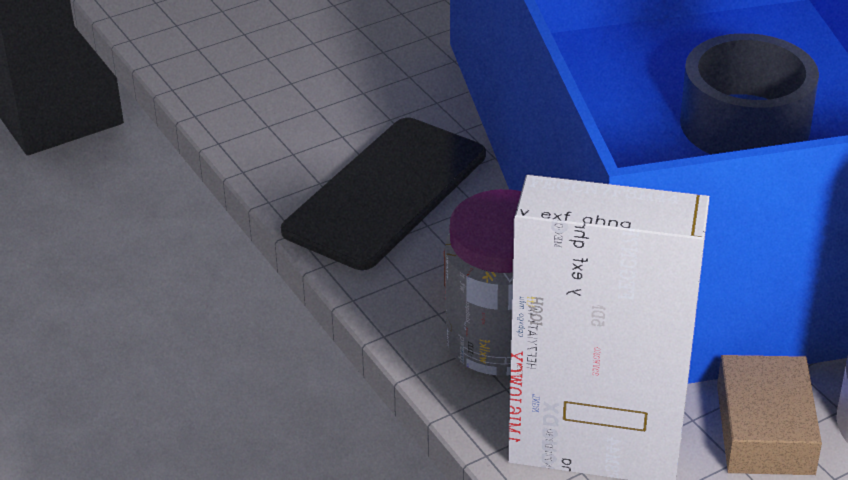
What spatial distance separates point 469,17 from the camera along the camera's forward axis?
125.8 cm

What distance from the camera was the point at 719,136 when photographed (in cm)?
121.6

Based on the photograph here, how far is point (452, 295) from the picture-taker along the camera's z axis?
103.9cm

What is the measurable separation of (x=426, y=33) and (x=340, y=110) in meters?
0.121

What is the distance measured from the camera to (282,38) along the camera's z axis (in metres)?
1.359

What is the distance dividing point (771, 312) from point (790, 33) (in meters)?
0.385

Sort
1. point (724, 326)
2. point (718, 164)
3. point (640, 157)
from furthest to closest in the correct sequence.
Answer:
point (640, 157)
point (724, 326)
point (718, 164)

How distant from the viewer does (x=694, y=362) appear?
1045 millimetres

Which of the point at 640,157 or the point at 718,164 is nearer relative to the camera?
the point at 718,164

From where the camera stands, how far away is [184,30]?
137.0cm

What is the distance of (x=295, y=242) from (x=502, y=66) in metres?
0.184

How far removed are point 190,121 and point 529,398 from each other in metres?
0.421

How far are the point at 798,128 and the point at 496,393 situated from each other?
0.323 m

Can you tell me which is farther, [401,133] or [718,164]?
[401,133]

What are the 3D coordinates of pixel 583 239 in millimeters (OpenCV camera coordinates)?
(82, 0, 889)

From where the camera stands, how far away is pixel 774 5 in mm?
1380

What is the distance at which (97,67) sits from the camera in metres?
2.397

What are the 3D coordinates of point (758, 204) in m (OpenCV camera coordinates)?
(0.189, -0.020, 0.974)

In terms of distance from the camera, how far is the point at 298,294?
1161mm

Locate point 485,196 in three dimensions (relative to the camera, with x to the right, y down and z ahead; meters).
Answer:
(0.037, -0.026, 1.040)

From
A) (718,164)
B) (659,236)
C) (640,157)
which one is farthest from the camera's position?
(640,157)

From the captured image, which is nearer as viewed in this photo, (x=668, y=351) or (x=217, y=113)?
(x=668, y=351)

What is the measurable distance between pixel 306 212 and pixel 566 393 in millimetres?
288
